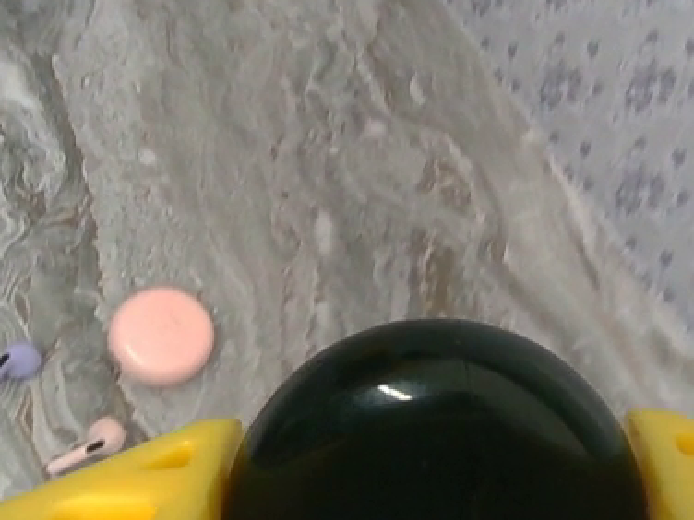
Q1. If you were aiming the camera, would you swing it right or left to put the lavender earbud near (21,362) dead centre?
A1. Left.

Q2. If a laser pointer's dot moved from the lavender earbud near (21,362) to the pink round disc on a screen displaying this picture, would it travel right or left?
A2. Right.

Q3. Sliding the pink round disc straight sideways out of the frame, which way is the shorter trip, right or left?
A3. Left.

Q4. Treating the picture as a map oriented with south at the top, which is further south: the pink round disc or the pink earbud near (107,436)?
A4. The pink round disc.

Q5. Trimming the image from the top edge downward, which of the pink earbud near (107,436) or the pink round disc stays visible longer?
A5. The pink earbud.

